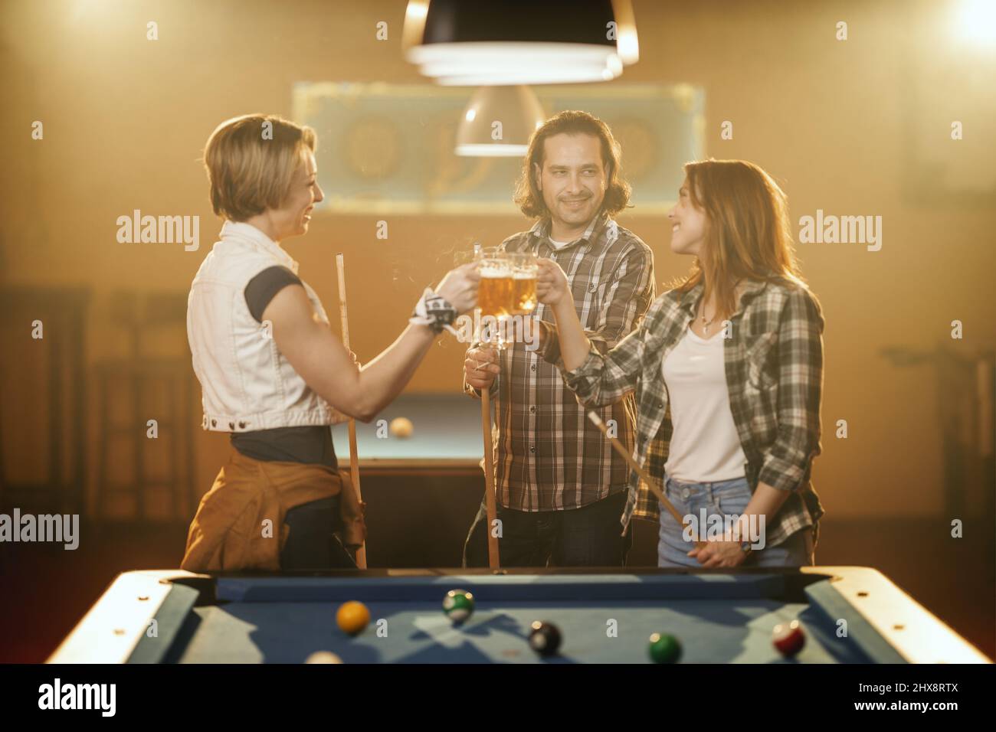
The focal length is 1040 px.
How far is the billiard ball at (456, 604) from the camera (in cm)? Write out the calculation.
Opposite edges: (458, 589), (458, 624)
Real size ~ 6.5 cm
Size in the image = 624 - 589 = 35 px
Distance from the camera = focal length * real size / size in the image = 1040 * 6.5 / 35 = 193.1 cm
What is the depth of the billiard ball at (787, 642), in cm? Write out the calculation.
Opposite edges: (789, 621), (789, 658)
Real size ~ 6.3 cm
Size in the image = 658 - 621 = 37 px
Distance from the camera = focal length * real size / size in the image = 1040 * 6.3 / 37 = 177.1 cm
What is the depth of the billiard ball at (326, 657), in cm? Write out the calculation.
Opposite edges: (304, 661), (342, 661)
Real size ~ 6.3 cm
Size in the image = 342 - 304 = 38 px
Distance from the camera = focal length * real size / size in the image = 1040 * 6.3 / 38 = 172.4 cm
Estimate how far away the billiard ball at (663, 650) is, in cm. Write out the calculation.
Opposite edges: (647, 648), (682, 648)
Real size ~ 5.9 cm
Size in the image = 682 - 647 = 35 px
Distance from the camera = focal length * real size / size in the image = 1040 * 5.9 / 35 = 175.3 cm
